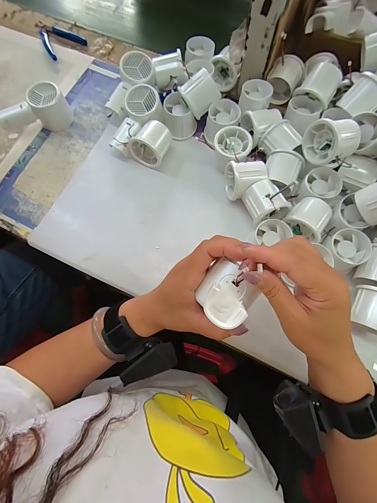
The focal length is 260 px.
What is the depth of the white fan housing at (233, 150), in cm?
40.8
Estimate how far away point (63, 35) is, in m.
0.527
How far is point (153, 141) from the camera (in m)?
0.402
